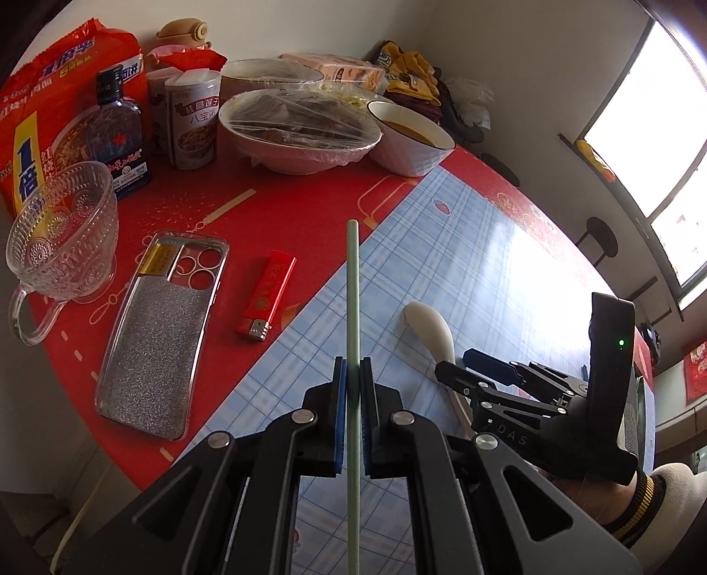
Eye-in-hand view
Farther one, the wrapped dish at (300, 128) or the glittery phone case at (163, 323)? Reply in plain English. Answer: Between the wrapped dish at (300, 128) and the glittery phone case at (163, 323), the more distant from the lens is the wrapped dish.
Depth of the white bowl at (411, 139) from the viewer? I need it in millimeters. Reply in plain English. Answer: The estimated depth of the white bowl at (411, 139) from the camera is 307 millimeters.
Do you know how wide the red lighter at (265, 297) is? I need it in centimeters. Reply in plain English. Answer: To fit around the red lighter at (265, 297), the fingers should spread 2.3 centimeters.
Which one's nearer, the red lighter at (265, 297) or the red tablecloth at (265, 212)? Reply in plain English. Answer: Out of the red lighter at (265, 297) and the red tablecloth at (265, 212), closest to the camera is the red lighter.
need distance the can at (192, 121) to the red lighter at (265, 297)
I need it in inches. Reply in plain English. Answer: The real-world distance between the can at (192, 121) and the red lighter at (265, 297) is approximately 8.3 inches.
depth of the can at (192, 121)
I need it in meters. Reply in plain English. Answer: The can at (192, 121) lies at roughly 0.209 meters from the camera.
